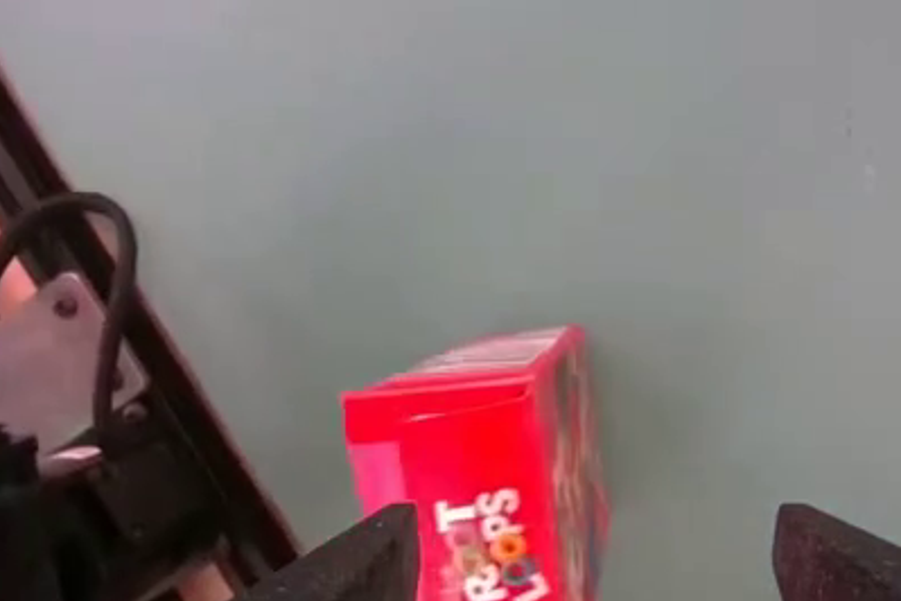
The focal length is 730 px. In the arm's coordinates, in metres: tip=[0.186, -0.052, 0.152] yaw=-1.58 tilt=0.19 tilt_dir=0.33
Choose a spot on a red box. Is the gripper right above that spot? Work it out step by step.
Red box: pixel (473, 430)
Going straight down, the gripper lands at: (591, 397)
Error right in the picture ≈ -0.026 m
Error up in the picture ≈ 0.007 m, ignoring height (the point only appears below the landing spot because of the viewpoint)
Picture right, in the arm's axes = (cos(yaw), sin(yaw)) = (cos(-1.58), sin(-1.58)) = (-0.009, -1.000)
Picture up, in the arm's axes = (-sin(yaw), cos(yaw)) = (1.000, -0.009)
Move = error right × picture right + error up × picture up = -0.026 × (-0.009, -1.000) + 0.007 × (1.000, -0.009) = (0.007, 0.026) m
Target = tip + move = (0.186, -0.052) + (0.007, 0.026) = (0.193, -0.026) m
Distance to move = √(0.007² + 0.026²) = 0.027 m
Lined up (within 0.02 m)? 0.027 ≥ 0.02, so no
